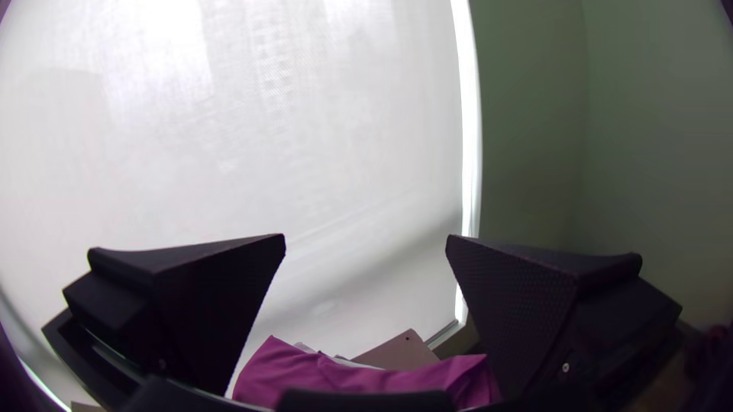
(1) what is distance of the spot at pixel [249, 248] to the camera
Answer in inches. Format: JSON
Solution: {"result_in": 3.0}
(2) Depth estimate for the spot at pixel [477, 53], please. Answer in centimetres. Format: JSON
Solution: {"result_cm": 45.2}
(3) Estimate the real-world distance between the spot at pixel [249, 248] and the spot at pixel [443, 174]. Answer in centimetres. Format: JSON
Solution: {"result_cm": 51.6}
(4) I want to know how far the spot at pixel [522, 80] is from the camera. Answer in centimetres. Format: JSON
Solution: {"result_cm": 49.1}
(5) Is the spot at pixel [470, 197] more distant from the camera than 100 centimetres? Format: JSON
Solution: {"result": false}
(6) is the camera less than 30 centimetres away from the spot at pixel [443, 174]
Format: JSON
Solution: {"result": false}
